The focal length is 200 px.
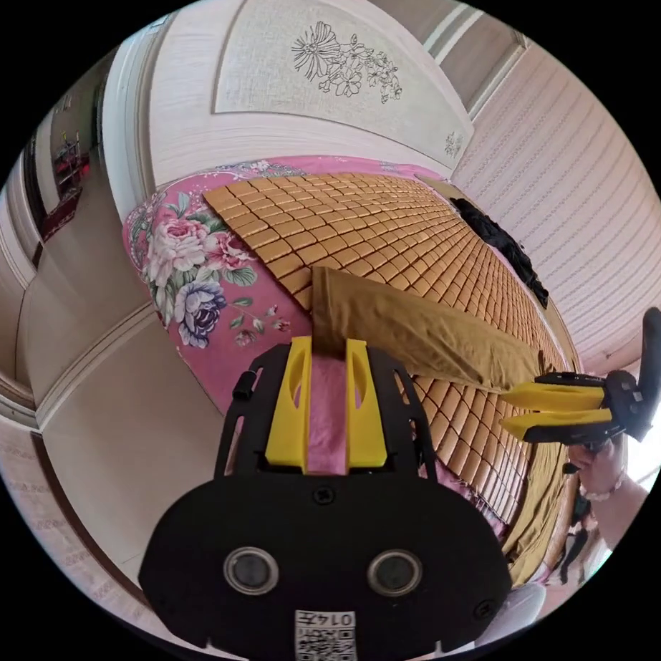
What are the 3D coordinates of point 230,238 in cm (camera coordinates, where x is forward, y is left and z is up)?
(23.3, 13.2, 12.3)

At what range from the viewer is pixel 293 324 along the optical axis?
0.205m

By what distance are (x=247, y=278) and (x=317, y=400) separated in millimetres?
152

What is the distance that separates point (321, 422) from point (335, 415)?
0.048 ft

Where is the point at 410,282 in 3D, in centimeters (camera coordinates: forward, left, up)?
(30.2, -12.8, 7.7)

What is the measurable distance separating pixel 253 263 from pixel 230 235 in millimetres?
64

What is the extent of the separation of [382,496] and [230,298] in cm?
21.1

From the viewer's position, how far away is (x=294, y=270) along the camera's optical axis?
236 millimetres

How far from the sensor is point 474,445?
19.8cm

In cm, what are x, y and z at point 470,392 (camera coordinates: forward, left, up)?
(23.9, -20.0, -8.8)

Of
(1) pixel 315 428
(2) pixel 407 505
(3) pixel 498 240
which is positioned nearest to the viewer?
(2) pixel 407 505

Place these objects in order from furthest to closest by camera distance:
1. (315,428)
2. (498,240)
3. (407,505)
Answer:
(498,240)
(315,428)
(407,505)

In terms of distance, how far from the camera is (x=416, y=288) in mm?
301

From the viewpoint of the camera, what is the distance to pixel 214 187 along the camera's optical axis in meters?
0.280

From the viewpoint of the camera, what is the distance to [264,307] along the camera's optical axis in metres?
0.205

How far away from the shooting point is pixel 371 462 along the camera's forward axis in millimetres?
59

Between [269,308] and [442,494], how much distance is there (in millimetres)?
204

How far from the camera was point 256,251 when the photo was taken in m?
0.227

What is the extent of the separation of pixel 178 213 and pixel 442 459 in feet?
1.629

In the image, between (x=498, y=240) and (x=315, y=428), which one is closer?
(x=315, y=428)

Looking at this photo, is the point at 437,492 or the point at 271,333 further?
the point at 271,333

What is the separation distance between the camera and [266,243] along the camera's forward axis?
0.789ft

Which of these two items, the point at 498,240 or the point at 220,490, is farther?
the point at 498,240
